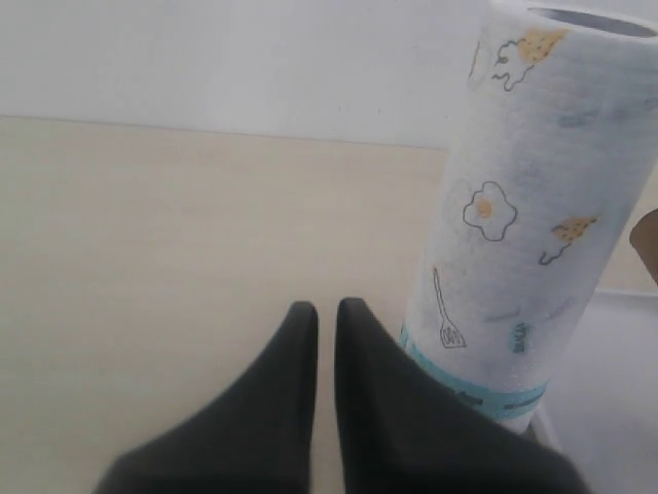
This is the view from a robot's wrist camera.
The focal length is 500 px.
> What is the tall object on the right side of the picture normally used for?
It is normally used for wiping up spills and drying hands or surfaces.
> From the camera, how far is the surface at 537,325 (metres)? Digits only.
0.222
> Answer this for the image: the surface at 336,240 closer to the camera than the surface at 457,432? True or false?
False.
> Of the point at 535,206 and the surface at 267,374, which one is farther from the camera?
point at 535,206
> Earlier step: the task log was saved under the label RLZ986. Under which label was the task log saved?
RLZ986
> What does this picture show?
A dark gripper points over a pale wooden surface, with a white paper towel roll printed with small food and utensil drawings standing on the right in front of a white wall.
